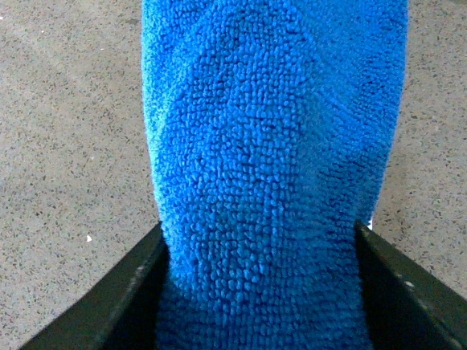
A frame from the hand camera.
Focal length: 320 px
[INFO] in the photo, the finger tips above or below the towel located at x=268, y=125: Below.
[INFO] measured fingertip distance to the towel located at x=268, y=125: 1.6 in.
